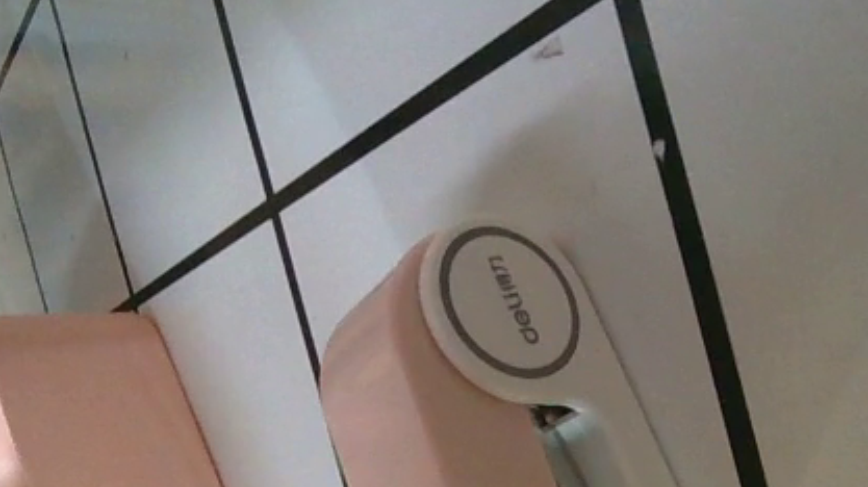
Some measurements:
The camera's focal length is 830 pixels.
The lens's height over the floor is 84mm.
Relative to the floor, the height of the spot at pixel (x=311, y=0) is 0mm.
